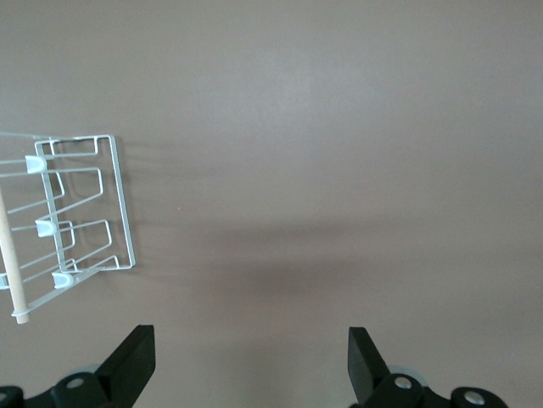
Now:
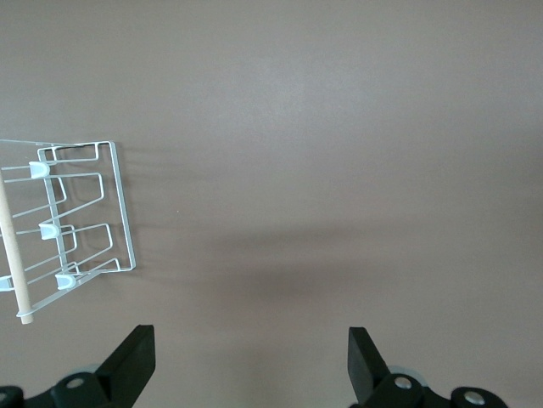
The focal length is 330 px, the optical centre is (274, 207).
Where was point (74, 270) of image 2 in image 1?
[72, 268]
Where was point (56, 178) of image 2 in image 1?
[54, 172]
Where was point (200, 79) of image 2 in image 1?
[204, 72]
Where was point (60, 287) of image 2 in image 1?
[57, 286]
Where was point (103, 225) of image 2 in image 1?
[102, 222]
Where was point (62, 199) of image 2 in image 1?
[60, 194]
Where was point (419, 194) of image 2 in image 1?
[427, 193]
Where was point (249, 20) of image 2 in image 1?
[254, 12]
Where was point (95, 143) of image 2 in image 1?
[94, 137]
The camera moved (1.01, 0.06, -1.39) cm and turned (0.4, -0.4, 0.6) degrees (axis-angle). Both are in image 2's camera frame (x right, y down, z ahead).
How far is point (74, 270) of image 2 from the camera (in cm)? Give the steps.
In image 1: (72, 268)
Lens distortion: small
With the camera's turn undone = (72, 268) rotated by (-0.4, 0.4, -0.6) degrees = (76, 272)
Shift in x = 76 − 74 = 2 px, too small to triangulate
Estimated depth ≈ 59.9 cm
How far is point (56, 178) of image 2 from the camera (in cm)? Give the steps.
In image 1: (54, 172)
Lens distortion: small
With the camera's turn undone = (54, 172) rotated by (-0.4, 0.4, -0.6) degrees = (57, 177)
Shift in x = 57 − 56 = 1 px, too small to triangulate
Estimated depth ≈ 57.2 cm
